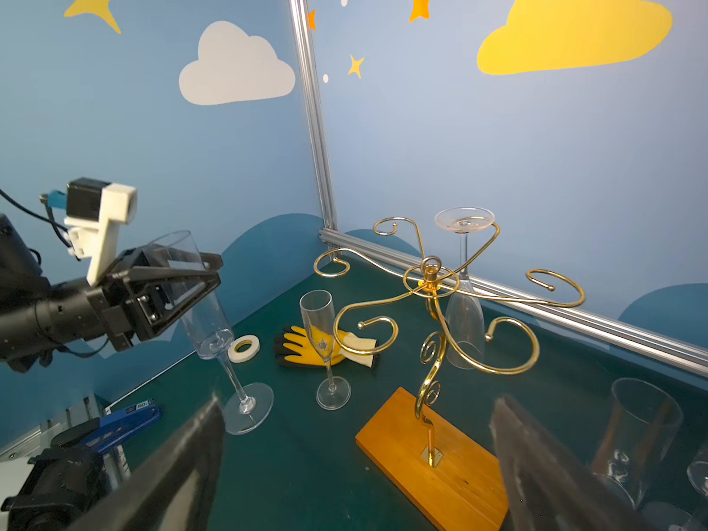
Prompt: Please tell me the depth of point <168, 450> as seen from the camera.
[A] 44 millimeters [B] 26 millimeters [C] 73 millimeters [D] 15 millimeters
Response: C

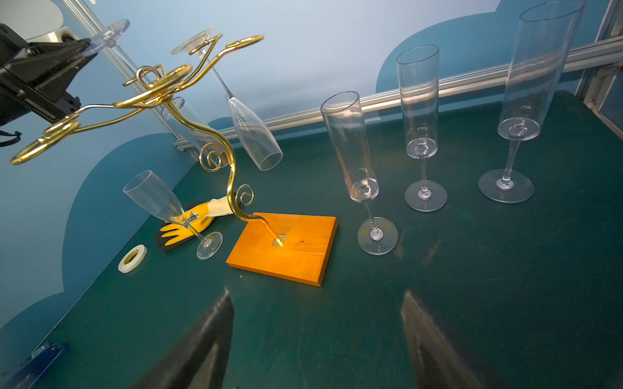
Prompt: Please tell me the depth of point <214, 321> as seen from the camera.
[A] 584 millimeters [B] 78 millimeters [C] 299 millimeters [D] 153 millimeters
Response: B

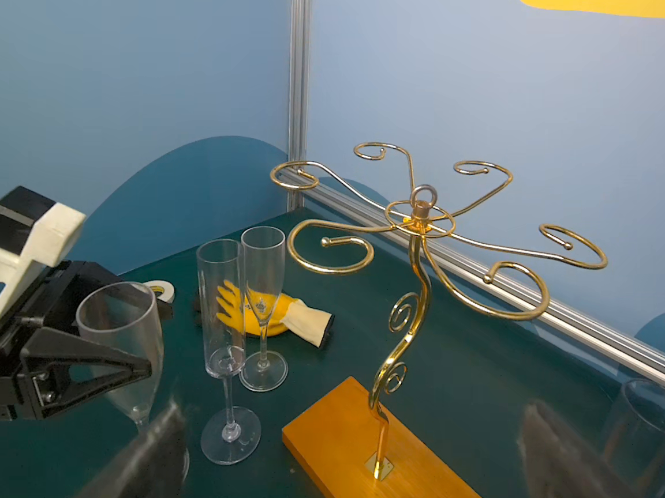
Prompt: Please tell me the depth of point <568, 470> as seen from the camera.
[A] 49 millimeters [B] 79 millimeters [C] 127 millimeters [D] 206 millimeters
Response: B

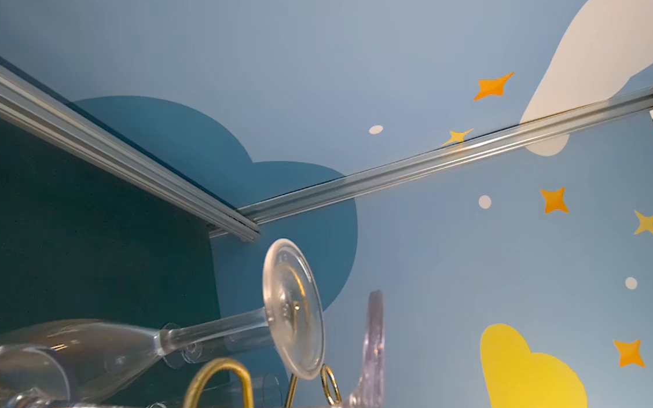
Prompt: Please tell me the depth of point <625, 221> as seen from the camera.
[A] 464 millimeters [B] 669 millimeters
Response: B

